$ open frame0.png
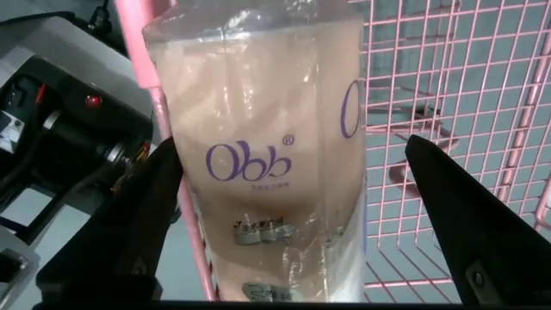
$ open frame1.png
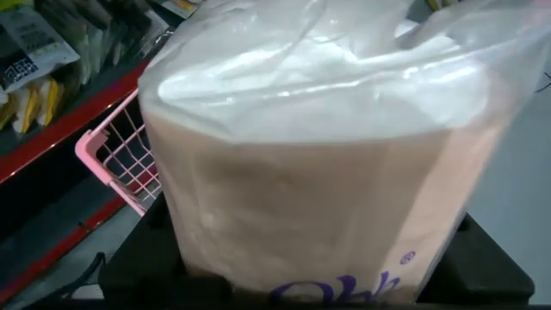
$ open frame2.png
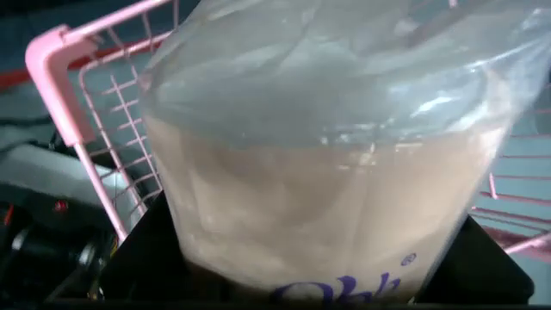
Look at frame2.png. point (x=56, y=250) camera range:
688 mm.
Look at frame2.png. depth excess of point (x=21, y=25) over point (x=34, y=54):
518 mm.
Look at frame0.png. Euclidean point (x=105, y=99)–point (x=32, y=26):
168 mm.
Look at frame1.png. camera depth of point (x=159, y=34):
703 mm.
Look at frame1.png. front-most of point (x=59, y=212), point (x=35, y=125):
Point (x=35, y=125).
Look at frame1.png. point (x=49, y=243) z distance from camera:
922 mm.
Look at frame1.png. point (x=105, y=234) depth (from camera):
1009 mm.
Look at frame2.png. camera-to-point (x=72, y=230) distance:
673 mm.
